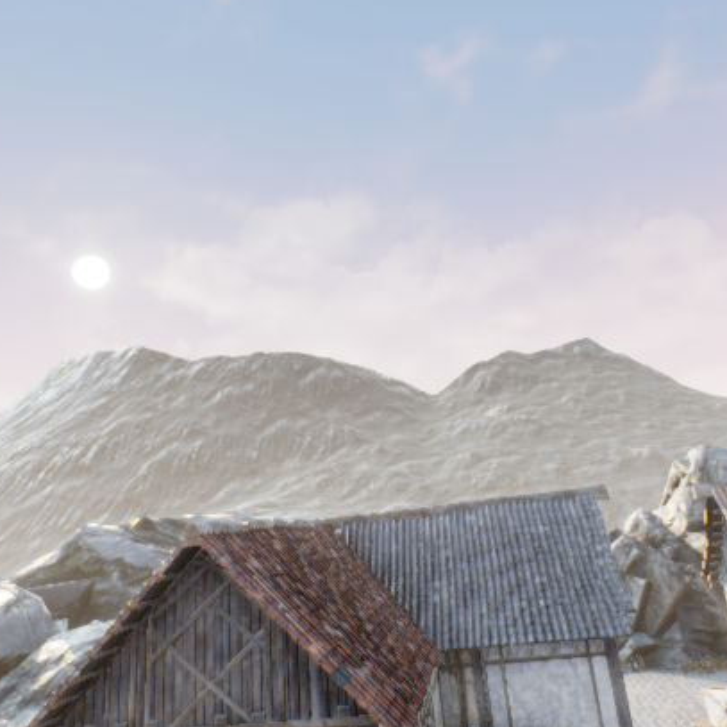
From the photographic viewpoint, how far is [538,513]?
1517cm

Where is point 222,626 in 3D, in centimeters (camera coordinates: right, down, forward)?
(-218, 419, 948)

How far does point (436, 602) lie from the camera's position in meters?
13.9

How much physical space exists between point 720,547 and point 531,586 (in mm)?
6953

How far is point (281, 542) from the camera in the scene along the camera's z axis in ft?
38.7

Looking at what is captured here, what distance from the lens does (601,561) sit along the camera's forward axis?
44.9 ft

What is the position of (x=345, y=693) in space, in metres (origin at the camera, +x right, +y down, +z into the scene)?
(-0.21, 4.96, 8.84)

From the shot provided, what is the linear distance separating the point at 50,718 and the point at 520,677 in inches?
372

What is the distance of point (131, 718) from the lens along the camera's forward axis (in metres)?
9.39

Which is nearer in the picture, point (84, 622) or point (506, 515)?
point (506, 515)

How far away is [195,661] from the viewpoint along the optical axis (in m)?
9.44

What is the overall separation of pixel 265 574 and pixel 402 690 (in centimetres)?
285

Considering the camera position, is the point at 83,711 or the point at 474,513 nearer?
the point at 83,711

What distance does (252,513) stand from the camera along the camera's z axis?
71.7 m

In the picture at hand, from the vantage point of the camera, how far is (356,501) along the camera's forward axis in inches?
2950

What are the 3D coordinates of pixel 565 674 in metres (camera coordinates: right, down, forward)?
(4.68, 7.13, 13.11)

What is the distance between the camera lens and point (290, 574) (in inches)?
413

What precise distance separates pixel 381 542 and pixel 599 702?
6.22 meters

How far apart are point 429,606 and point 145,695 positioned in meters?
6.73

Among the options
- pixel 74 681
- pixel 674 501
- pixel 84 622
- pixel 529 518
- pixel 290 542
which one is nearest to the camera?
pixel 74 681

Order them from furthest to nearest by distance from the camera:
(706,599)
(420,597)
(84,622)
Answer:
(84,622), (706,599), (420,597)

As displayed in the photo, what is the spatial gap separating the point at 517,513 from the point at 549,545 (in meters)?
1.22

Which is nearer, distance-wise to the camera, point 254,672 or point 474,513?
point 254,672
